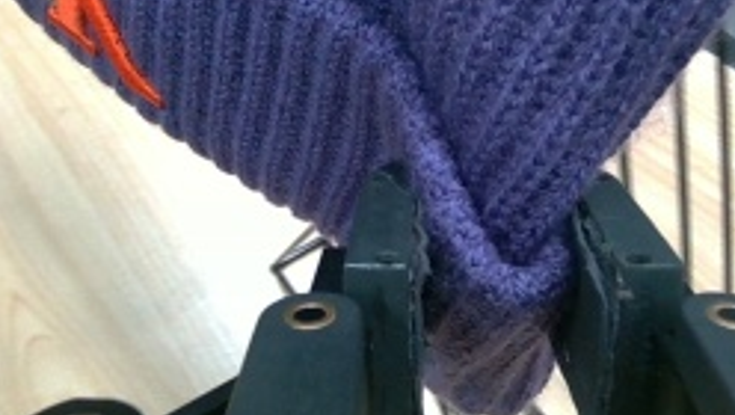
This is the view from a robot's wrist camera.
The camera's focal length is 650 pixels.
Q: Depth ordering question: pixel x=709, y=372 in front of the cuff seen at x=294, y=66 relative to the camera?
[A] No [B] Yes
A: B
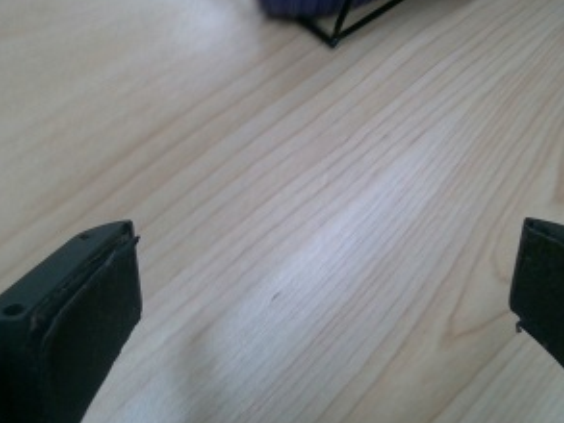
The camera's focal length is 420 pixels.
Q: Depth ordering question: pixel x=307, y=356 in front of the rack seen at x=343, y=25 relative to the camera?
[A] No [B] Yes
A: B
